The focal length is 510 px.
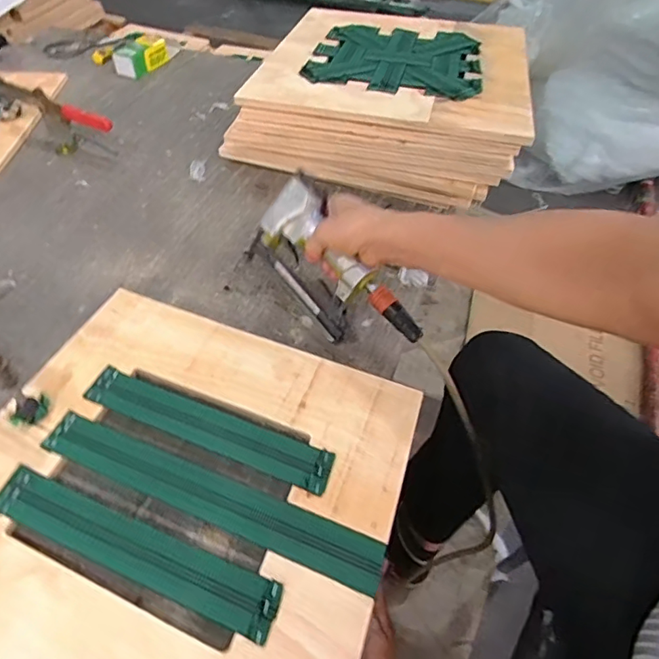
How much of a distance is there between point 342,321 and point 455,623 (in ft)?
2.087

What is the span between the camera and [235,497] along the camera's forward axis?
0.504 meters

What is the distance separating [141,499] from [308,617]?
191 mm

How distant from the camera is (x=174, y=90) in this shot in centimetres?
104.6

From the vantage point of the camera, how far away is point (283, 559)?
0.471 metres

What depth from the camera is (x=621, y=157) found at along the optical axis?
1604 millimetres

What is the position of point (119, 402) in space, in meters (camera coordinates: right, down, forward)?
(-0.236, 0.081, 0.556)

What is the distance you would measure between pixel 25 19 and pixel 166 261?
2045mm

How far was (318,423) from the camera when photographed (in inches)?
21.93

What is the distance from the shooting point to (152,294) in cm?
67.6

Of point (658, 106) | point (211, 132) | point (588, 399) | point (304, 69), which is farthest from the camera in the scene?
point (658, 106)

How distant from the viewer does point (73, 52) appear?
45.28 inches

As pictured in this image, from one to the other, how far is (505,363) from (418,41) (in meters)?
0.607

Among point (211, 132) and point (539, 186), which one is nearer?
point (211, 132)

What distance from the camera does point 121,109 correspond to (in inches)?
39.55

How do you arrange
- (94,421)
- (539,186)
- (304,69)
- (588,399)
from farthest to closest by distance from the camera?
1. (539,186)
2. (304,69)
3. (588,399)
4. (94,421)

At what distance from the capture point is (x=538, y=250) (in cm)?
44.6

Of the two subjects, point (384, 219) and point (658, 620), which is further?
point (384, 219)

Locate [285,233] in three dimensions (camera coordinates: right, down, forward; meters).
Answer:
(-0.059, -0.125, 0.645)

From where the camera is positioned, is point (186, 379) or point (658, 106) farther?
point (658, 106)

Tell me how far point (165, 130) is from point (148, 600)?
0.832m

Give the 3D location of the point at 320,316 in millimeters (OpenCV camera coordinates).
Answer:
(-13, -18, 633)

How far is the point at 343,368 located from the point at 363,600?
235 mm
